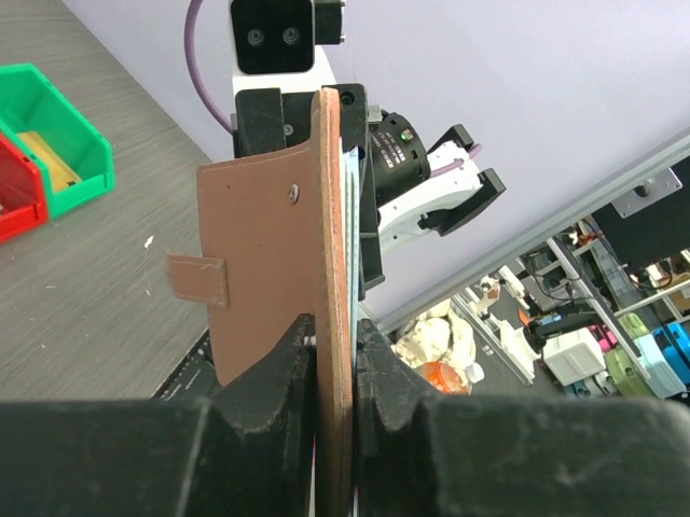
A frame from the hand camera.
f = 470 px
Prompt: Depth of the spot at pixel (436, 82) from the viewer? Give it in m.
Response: 0.793 metres

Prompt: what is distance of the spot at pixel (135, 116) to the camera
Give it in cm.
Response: 82.2 centimetres

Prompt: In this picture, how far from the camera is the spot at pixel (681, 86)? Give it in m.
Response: 0.719 metres

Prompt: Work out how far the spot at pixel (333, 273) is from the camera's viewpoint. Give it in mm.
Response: 98 millimetres

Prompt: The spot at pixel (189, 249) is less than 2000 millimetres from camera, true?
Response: Yes

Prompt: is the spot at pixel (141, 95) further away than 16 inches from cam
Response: Yes

